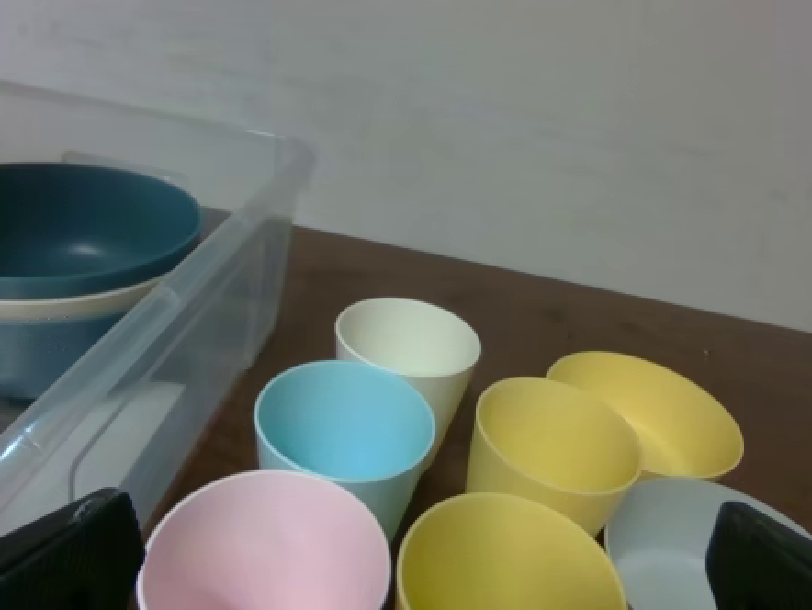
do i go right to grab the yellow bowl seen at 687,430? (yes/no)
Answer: Yes
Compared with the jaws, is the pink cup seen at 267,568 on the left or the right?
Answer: Left
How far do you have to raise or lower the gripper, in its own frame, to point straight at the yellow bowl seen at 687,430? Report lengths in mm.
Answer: 152 mm down
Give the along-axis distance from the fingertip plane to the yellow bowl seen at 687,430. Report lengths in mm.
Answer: Roughly 257 mm
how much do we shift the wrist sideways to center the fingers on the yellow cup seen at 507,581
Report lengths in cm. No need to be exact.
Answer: 4 cm right
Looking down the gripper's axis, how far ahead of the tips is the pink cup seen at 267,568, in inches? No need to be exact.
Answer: Roughly 4 in
